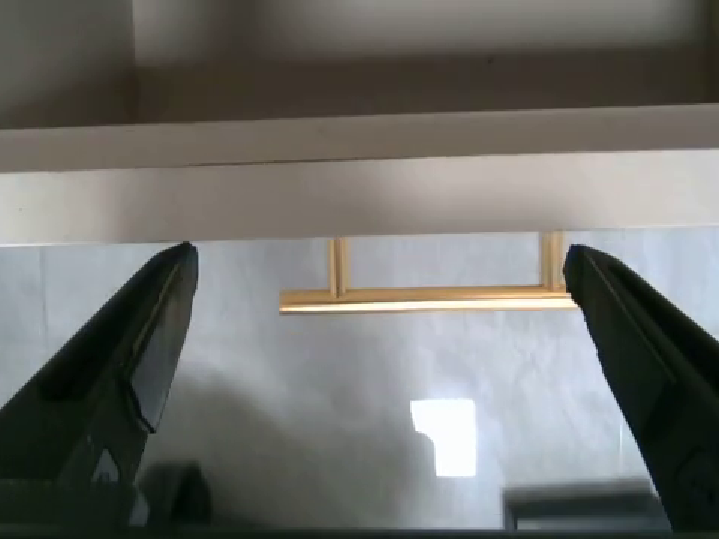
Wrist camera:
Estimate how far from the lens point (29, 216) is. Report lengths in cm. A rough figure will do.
About 11 centimetres from the camera.
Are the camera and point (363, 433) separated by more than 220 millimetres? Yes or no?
Yes
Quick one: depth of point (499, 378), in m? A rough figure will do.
0.30 metres or so.
